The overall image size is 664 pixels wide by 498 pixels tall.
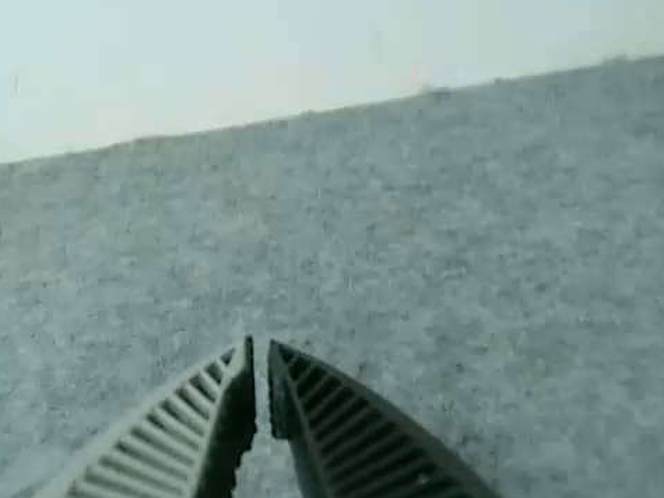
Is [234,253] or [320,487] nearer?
[320,487]

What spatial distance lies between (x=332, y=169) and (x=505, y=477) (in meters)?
0.20

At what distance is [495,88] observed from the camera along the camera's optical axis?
405 millimetres

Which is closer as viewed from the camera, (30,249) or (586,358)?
(586,358)

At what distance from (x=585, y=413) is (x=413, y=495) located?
14.4cm

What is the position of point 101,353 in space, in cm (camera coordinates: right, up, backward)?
(-9.6, -4.3, -26.0)

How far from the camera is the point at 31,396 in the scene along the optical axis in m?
0.25

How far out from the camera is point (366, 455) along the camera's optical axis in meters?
0.09

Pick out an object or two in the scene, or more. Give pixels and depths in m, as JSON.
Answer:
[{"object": "grey mat", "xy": [545, 272], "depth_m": 0.264}]

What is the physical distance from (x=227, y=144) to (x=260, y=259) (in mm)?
125

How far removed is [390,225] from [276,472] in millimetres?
137

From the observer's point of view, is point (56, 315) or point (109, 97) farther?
point (109, 97)

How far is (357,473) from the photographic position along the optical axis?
0.09 m

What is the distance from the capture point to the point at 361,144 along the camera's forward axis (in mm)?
371

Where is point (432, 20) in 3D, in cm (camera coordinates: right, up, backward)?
(6.2, 14.1, -39.1)

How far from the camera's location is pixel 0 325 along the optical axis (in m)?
0.28

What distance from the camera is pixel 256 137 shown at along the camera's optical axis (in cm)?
39.8

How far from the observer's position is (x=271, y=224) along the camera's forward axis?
1.045ft
